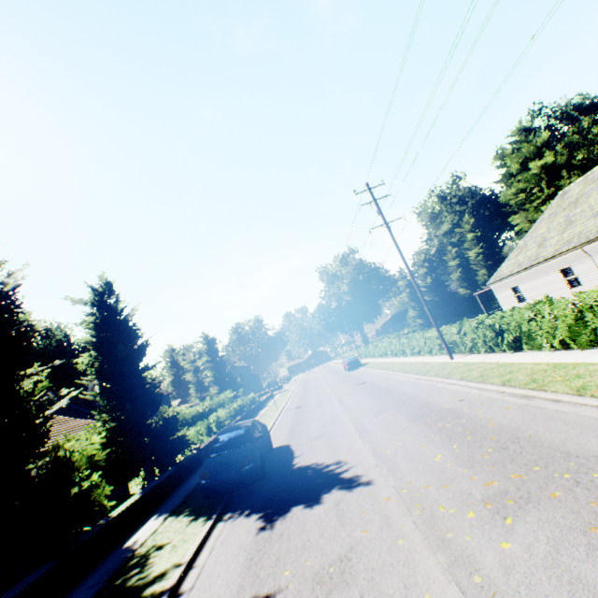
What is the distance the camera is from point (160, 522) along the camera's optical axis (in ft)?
29.5

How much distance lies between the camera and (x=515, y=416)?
7004 millimetres

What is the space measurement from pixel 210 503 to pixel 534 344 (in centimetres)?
1280

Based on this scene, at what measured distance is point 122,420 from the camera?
523 inches

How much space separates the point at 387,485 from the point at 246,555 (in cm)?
303

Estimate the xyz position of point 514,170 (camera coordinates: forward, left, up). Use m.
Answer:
(47.38, -34.12, 20.36)

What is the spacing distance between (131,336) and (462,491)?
15.0m

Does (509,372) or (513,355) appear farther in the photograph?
(513,355)

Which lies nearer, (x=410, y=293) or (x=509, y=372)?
(x=509, y=372)

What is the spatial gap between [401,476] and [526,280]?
23108 millimetres

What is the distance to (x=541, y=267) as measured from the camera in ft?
69.4

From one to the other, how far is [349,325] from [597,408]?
6131 centimetres

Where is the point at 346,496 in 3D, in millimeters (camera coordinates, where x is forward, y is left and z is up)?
(6344, -1001, -4193)

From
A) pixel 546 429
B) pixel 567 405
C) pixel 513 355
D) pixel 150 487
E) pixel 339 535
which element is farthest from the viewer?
pixel 513 355

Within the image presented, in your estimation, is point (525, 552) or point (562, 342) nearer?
point (525, 552)

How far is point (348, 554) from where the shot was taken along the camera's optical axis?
4.54 meters

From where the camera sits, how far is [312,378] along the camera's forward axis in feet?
170

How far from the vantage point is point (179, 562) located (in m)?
6.14

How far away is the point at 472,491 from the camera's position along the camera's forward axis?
487 cm

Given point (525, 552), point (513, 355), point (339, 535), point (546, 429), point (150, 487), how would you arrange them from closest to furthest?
point (525, 552) → point (339, 535) → point (546, 429) → point (150, 487) → point (513, 355)

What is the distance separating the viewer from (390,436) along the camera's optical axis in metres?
8.86

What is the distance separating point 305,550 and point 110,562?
594cm

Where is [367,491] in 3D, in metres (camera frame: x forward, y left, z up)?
(6.18, -1.42, -3.99)
